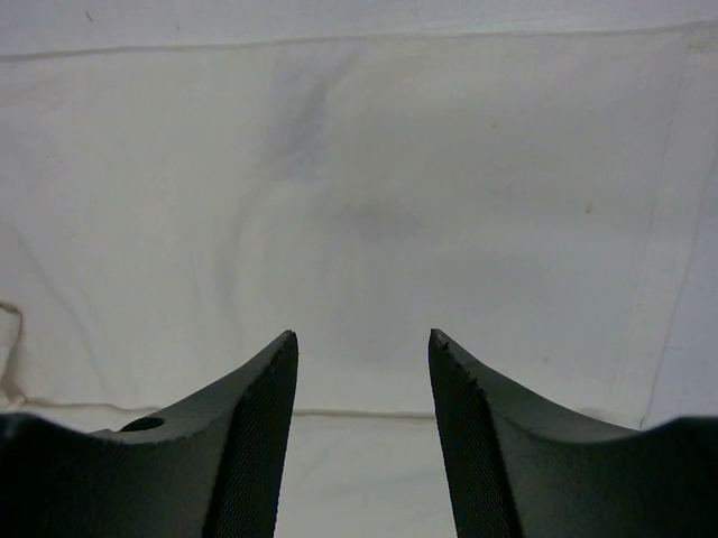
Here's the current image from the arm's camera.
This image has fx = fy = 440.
From the viewpoint of this photo, the point at (204, 445) is 6.3 centimetres away.
Weighing the point at (414, 467) against the point at (460, 129) for camera distance, the nearer is the point at (460, 129).
The image puts the point at (571, 308) at a depth of 23.5 centimetres.
The point at (204, 445) lies at a distance from the point at (668, 409) of about 27.0 centimetres.
The distance separating the point at (414, 467) and the point at (413, 343) is roughly 9.1 centimetres.
The image puts the point at (388, 380) at a depth of 26.7 centimetres.
The distance from the camera to the point at (413, 343) comes out to 25.6 centimetres.
